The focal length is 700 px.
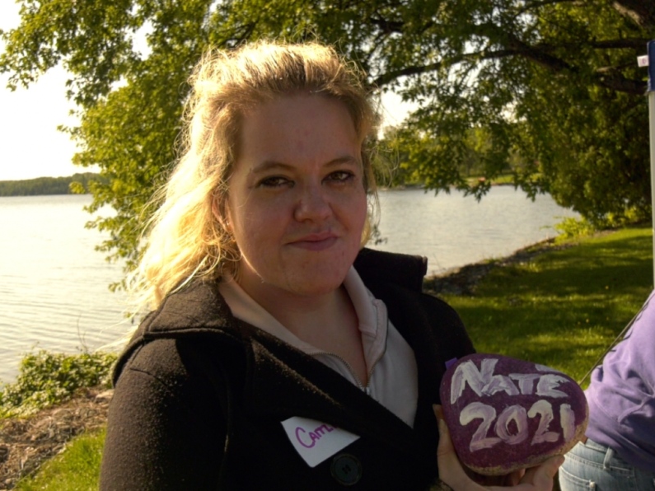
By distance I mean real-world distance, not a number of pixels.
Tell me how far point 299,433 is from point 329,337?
0.35 m

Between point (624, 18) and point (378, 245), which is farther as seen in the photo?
point (378, 245)

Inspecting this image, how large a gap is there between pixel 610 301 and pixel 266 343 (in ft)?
29.1

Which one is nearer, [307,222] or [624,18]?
[307,222]

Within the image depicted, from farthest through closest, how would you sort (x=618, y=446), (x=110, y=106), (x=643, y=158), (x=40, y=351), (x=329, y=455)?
(x=643, y=158), (x=110, y=106), (x=40, y=351), (x=618, y=446), (x=329, y=455)

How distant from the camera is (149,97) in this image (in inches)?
366

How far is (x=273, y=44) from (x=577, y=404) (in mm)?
1196

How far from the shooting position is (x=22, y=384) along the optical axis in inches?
295

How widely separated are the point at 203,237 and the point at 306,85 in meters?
0.46

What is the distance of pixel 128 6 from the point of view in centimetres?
1011

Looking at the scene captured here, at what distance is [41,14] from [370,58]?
15.6ft

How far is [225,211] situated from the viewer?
5.71 ft

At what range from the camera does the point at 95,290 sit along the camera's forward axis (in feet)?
47.2

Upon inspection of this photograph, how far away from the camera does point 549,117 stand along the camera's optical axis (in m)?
11.2

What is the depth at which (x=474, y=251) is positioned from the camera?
65.9 feet

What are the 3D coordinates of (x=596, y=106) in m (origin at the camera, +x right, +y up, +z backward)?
(5.47, 2.83, -14.21)

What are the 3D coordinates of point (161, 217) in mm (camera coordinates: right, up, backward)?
(-449, 75, -1913)

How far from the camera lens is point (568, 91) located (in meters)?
10.1

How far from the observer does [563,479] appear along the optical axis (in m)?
2.48

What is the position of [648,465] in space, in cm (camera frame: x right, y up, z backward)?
(102, -70, -222)

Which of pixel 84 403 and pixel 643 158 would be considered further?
pixel 643 158

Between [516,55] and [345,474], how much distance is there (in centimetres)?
1003

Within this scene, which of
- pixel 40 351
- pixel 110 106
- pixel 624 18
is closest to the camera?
pixel 40 351
